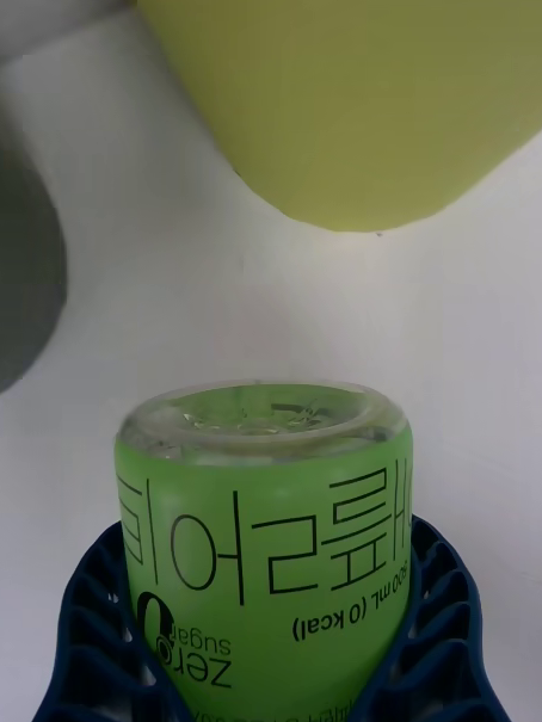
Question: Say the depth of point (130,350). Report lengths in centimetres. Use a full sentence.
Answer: As far as I can tell, point (130,350) is 24.0 cm from the camera.

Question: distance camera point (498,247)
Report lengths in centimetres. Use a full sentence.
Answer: The image puts point (498,247) at a depth of 23.1 cm.

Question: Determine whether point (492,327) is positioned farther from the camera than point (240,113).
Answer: yes

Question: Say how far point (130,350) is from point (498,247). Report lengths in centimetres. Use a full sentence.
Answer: The 3D distance between point (130,350) and point (498,247) comes to 19.2 cm.

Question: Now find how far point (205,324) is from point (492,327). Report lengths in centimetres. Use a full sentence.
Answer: As the crow flies, point (492,327) to point (205,324) is 14.2 cm.

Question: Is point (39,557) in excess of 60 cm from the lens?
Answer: no

